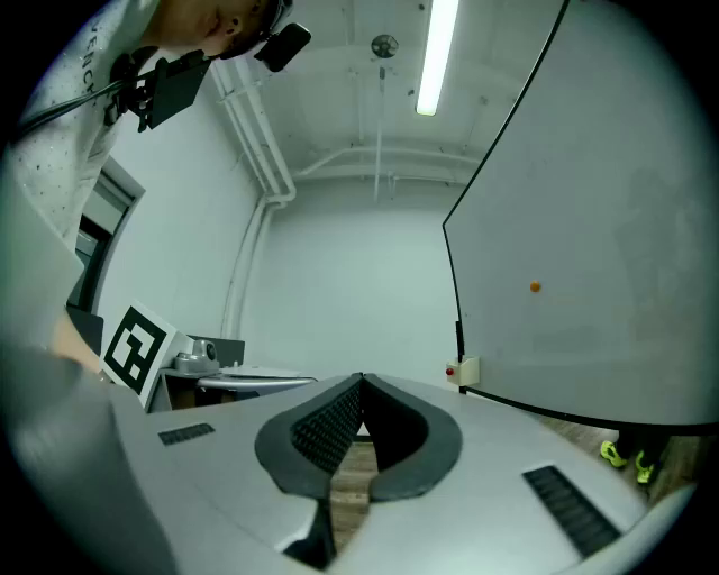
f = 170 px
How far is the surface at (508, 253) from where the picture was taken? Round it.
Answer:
The surface at (508, 253) is at a depth of 0.5 m.
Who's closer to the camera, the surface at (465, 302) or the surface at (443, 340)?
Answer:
Measured from the camera, the closer of the surface at (465, 302) and the surface at (443, 340) is the surface at (465, 302).
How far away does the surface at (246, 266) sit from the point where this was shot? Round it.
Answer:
The distance from the camera to the surface at (246, 266) is 2.0 m.
